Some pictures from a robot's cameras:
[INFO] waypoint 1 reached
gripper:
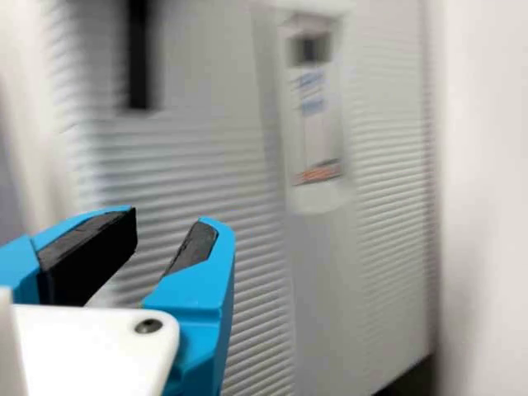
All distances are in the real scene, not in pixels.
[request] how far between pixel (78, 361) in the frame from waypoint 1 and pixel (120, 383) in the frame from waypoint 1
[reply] 0.9 cm
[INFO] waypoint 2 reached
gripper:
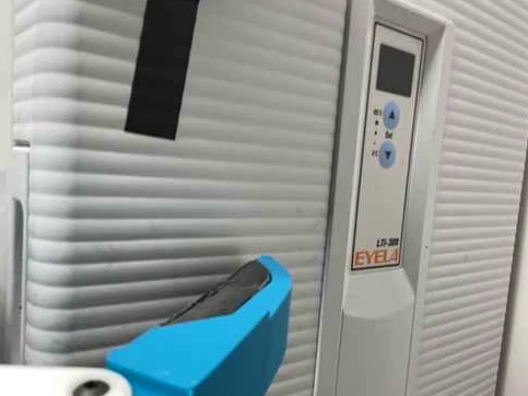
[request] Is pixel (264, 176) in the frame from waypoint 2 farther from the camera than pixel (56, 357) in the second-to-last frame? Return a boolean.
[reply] True
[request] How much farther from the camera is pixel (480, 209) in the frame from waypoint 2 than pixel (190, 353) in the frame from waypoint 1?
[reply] 15.3 cm
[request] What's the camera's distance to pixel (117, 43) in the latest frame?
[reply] 12.4 cm
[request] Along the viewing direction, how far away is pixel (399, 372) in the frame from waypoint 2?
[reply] 19.8 cm
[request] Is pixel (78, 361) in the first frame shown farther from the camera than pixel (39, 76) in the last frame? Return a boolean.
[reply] False
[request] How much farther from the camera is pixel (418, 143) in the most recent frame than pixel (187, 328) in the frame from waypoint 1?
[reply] 11.9 cm
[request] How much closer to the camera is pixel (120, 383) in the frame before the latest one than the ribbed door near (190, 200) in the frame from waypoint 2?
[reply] 8.4 cm
